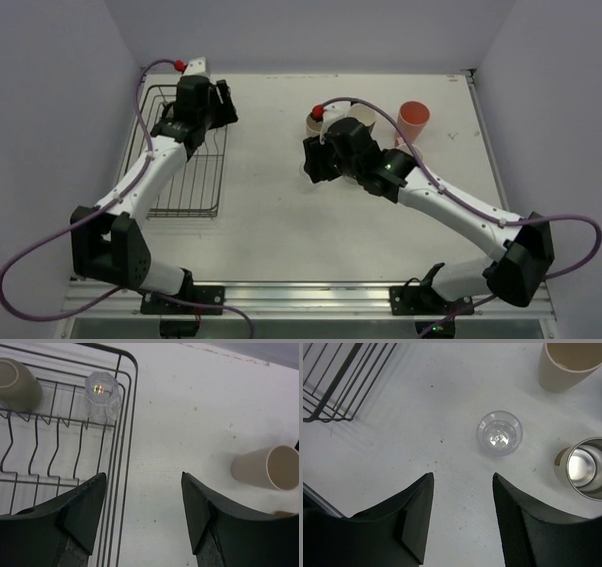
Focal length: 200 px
the beige tumbler at (575, 355) lateral side = right
the steel-lined cup at (588, 468) separation from fingertips (m) = 0.259
